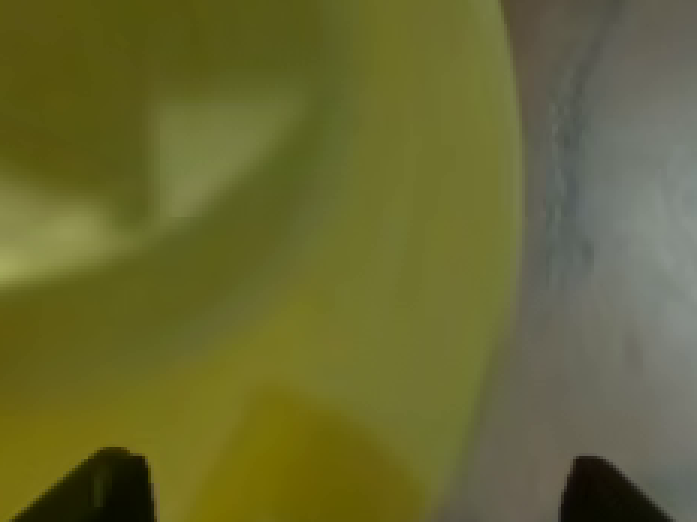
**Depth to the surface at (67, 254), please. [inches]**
It's roughly 4.8 in from the lens.

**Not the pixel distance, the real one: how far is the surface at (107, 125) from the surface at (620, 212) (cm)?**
Approximately 6.2 cm.

